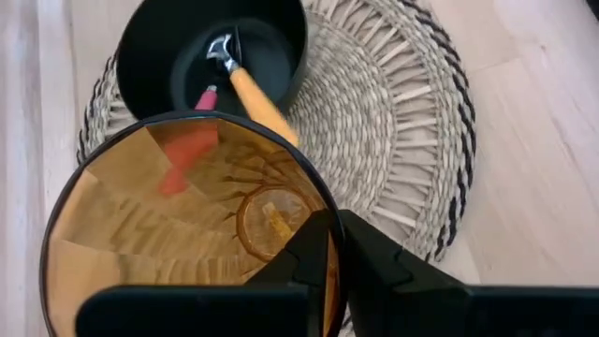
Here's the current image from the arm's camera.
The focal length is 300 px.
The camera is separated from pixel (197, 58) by 30 cm.
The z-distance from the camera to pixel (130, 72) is 25 cm.
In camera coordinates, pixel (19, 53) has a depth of 36 cm.
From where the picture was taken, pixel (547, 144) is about 23 cm away.
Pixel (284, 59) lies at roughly 28 cm from the camera.
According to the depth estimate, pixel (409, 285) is 6 cm from the camera.
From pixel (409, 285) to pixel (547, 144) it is 25 cm.
